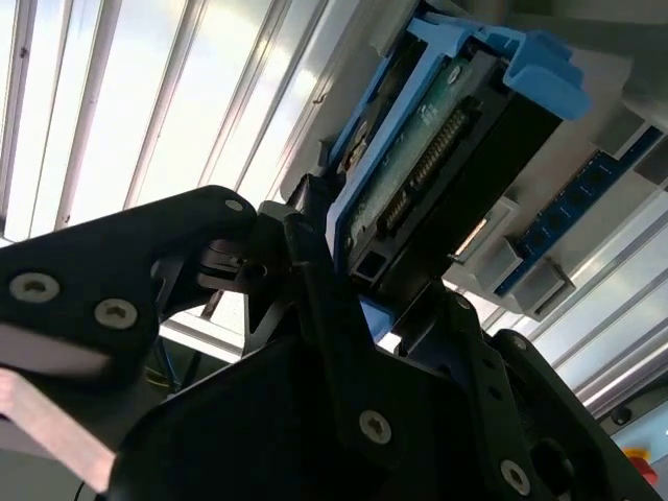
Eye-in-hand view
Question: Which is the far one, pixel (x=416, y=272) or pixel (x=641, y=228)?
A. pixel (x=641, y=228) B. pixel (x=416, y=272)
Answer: A.

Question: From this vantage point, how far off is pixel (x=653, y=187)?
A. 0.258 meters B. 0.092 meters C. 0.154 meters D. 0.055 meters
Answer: A.

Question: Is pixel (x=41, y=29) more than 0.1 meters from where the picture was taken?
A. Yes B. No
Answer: A.

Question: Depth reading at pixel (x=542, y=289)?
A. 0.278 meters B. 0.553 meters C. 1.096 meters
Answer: A.

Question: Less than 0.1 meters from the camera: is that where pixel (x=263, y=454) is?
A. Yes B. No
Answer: A.

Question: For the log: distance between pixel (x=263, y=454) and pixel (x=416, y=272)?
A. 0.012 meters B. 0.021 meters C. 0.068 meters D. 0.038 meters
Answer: C.

